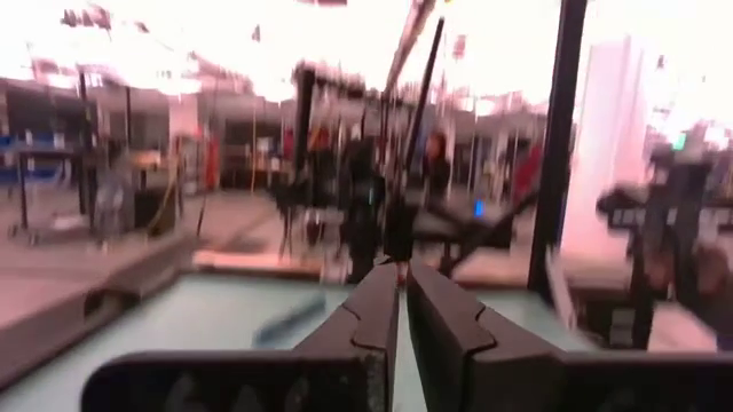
3D dist pixel <132, 102> to pixel <375, 324>: 4.83 m.
farther from viewpoint pixel <594, 276> vs pixel <132, 102>: Pixel <132, 102>.
pixel <490, 127> camera range: 3.62 m.
depth of pixel <506, 38>: 3.41 m.
viewer distance to pixel <155, 45>: 3.76 m.
pixel <155, 45> to pixel <594, 276> dist: 4.38 m.
distance between pixel <490, 127> and pixel <506, 38>: 0.82 m.
larger camera distance pixel <375, 324> or pixel <37, 230>: Pixel <37, 230>.
